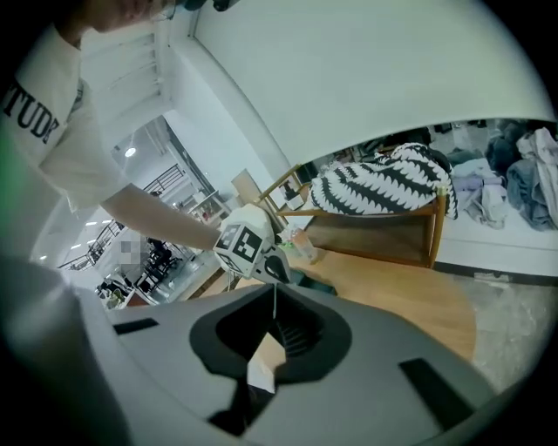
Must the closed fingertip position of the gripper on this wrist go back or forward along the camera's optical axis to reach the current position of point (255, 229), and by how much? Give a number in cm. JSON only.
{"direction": "forward", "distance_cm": 14.0}

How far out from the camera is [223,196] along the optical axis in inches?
107.69

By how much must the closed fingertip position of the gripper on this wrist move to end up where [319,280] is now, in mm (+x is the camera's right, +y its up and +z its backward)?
(173, -179, -383)

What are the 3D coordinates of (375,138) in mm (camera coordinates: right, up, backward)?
(507, 438, -525)

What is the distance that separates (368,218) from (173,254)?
4.445 metres

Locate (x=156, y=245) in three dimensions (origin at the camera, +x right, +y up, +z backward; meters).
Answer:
(-3.086, -0.591, -2.631)

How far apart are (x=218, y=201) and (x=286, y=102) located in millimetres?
1756

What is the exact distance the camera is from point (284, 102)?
0.703 metres

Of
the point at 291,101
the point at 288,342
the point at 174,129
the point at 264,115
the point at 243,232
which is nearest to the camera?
the point at 288,342

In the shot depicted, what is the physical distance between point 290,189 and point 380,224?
46.3 centimetres

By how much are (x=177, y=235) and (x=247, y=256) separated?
15.2 cm

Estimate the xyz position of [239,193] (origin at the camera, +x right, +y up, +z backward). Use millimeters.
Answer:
(-570, 418, -1884)

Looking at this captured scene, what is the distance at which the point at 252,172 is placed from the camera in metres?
1.229

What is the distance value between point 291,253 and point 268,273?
38.2cm

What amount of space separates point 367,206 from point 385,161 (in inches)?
7.17

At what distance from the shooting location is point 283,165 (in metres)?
1.097

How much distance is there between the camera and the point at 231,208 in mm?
2147

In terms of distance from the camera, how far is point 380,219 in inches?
21.91

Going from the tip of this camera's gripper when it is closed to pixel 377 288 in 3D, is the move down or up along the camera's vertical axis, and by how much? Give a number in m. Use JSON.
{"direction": "down", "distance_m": 0.159}

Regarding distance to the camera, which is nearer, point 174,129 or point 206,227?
point 206,227

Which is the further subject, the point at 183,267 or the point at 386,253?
the point at 183,267

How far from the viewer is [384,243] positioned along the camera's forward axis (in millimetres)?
447

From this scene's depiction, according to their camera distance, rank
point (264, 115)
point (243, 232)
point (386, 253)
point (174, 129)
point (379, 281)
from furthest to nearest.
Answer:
point (174, 129) > point (264, 115) > point (386, 253) > point (379, 281) > point (243, 232)

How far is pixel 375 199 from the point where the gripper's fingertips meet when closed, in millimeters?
304

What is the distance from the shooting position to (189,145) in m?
2.148

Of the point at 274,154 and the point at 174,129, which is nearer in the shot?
the point at 274,154

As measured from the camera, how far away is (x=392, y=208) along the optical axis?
246 mm
